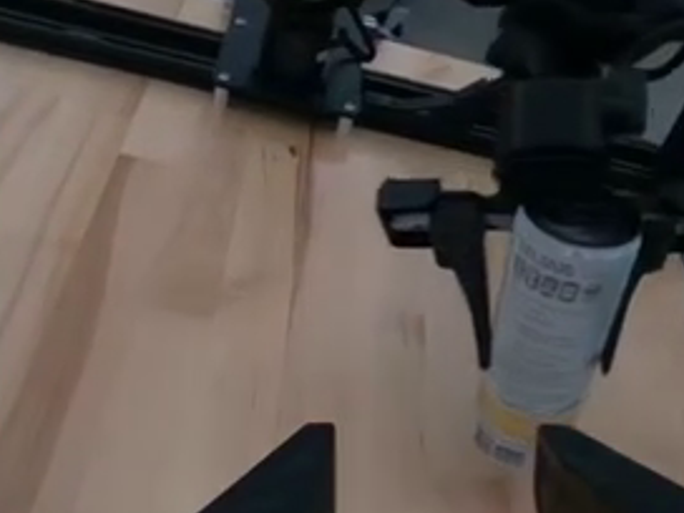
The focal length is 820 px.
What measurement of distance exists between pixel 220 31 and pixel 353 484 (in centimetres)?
46.9

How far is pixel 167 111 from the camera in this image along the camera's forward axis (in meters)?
0.675

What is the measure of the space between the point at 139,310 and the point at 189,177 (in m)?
0.147

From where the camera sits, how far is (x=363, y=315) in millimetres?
551

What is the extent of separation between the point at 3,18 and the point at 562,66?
0.484 meters

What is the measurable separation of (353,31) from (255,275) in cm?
27.8

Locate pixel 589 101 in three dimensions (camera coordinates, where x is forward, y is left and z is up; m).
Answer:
(0.381, -0.115, 0.071)

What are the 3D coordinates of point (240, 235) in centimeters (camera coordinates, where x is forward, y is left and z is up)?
(58.1, 7.1, 1.4)

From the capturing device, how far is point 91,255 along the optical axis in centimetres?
53.0

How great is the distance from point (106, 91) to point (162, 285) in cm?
22.6

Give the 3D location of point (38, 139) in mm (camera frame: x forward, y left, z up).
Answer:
(608, 219, 84)

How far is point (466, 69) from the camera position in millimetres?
877

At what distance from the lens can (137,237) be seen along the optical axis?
553 millimetres

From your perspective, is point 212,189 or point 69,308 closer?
point 69,308

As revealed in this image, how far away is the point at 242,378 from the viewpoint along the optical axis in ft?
1.581

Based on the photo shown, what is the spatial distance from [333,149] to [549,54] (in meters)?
0.292

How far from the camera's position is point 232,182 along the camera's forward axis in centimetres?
62.7

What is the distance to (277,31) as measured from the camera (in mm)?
696

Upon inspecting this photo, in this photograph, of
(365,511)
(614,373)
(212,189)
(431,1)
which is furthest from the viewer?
(431,1)

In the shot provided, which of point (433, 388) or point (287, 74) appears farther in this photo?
point (287, 74)

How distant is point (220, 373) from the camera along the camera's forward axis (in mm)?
482

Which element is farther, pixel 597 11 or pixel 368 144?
pixel 368 144

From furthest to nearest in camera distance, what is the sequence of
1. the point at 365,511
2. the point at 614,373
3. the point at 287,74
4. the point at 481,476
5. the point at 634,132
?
1. the point at 287,74
2. the point at 614,373
3. the point at 481,476
4. the point at 365,511
5. the point at 634,132
